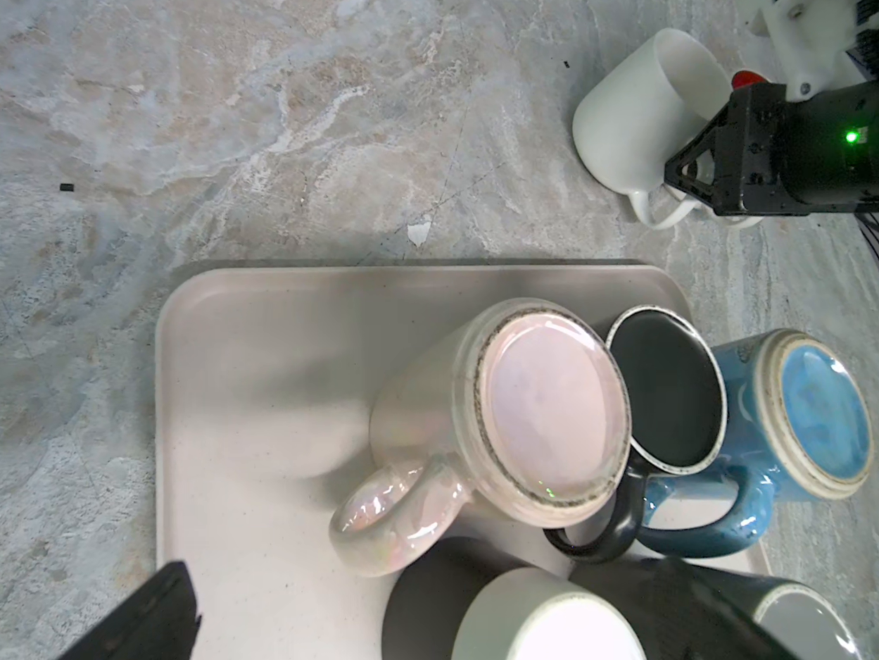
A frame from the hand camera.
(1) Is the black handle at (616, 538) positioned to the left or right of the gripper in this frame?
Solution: Right.
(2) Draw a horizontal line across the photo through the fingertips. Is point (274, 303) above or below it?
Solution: Above.
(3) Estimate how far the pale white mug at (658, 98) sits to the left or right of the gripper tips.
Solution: 17.3 cm to the right.
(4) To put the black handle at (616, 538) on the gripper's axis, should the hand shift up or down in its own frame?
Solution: Down.
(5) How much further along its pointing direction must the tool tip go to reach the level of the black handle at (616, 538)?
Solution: 9.5 cm.
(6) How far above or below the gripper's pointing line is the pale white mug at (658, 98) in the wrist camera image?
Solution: 5.9 cm up.
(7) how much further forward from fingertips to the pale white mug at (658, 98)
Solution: 30.9 cm.
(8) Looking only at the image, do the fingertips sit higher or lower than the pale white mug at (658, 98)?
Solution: Lower.
